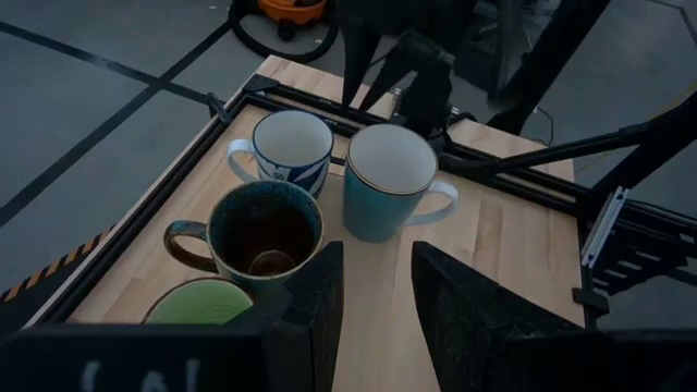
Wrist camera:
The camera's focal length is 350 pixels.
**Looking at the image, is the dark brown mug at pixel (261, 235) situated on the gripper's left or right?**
Left for the dark brown mug at pixel (261, 235).

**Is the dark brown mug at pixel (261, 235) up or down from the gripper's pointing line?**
It's down.

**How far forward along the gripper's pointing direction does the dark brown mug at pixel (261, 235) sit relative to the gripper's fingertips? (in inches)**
Approx. 9.4 in.

